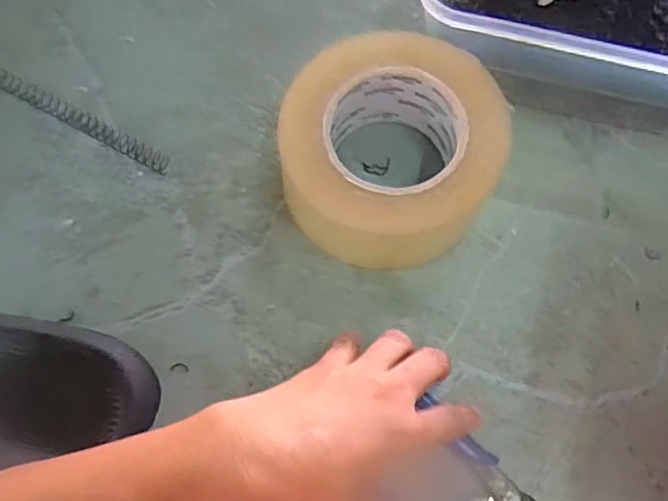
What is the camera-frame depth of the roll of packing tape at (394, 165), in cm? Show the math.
Edges: (394, 31), (394, 269)
Actual size across the line of sight: about 14.3 cm
Size in the image = 269 - 31 = 238 px
Focal length: about 620 px
Distance = focal length * actual size / size in the image = 620 * 14.3 / 238 = 37.3 cm
